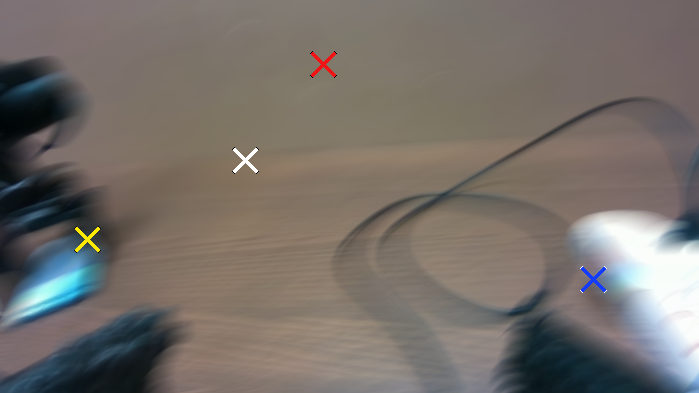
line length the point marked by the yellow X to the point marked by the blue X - 534 mm
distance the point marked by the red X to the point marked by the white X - 225 mm
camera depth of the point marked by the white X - 668 mm
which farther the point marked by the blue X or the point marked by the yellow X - The point marked by the yellow X
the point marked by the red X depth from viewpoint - 581 mm
